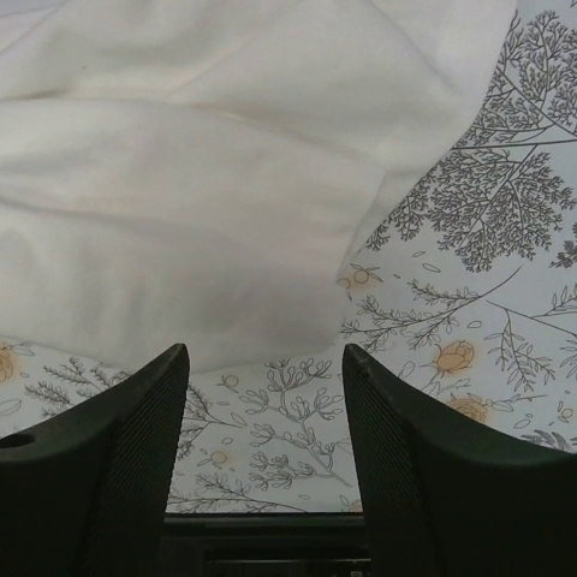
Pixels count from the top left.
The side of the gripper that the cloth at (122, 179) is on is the left.
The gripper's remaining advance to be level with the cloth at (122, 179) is 7.6 cm.
